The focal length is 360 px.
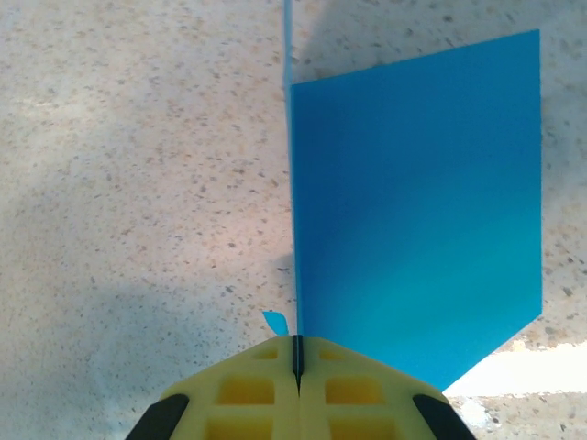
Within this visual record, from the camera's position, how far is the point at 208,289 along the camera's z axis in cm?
21.2

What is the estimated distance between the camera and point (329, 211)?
6.06 inches

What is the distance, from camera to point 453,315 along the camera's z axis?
13.9 centimetres

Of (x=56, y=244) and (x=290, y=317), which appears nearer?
(x=290, y=317)

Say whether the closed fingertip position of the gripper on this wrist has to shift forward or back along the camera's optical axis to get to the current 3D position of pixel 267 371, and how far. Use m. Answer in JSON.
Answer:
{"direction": "back", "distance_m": 0.022}

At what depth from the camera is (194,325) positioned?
0.223 m

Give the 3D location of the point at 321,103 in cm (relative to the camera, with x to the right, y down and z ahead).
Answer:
(1.1, -5.1, 15.1)

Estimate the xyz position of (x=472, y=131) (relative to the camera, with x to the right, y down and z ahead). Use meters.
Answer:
(0.063, -0.033, 0.127)

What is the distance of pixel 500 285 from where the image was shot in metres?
0.131

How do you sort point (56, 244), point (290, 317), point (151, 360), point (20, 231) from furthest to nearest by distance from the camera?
point (20, 231), point (56, 244), point (151, 360), point (290, 317)

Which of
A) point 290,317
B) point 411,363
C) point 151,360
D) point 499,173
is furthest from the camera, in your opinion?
point 151,360

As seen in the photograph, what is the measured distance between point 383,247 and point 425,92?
6.1 cm

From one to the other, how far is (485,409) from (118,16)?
278 mm

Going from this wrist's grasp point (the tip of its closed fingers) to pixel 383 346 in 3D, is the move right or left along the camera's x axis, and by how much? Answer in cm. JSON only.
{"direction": "right", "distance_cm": 3.7}

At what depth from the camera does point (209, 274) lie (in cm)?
20.9

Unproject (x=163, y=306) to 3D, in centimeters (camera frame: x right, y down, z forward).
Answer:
(-8.6, 5.5, 23.5)

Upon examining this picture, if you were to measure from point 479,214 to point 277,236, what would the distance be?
9.2 centimetres

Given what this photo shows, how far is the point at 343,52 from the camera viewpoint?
0.149 metres

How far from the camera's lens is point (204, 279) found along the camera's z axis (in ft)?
0.697

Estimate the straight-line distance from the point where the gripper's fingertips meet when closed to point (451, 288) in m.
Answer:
0.074

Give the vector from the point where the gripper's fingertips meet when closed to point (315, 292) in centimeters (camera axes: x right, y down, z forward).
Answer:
(0.8, -0.3, 7.0)

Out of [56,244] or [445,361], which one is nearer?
[445,361]

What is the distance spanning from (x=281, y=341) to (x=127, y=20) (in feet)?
0.700

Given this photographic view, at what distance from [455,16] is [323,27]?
52 mm

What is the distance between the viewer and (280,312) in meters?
0.188

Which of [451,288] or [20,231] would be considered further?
[20,231]

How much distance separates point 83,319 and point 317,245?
0.774 ft
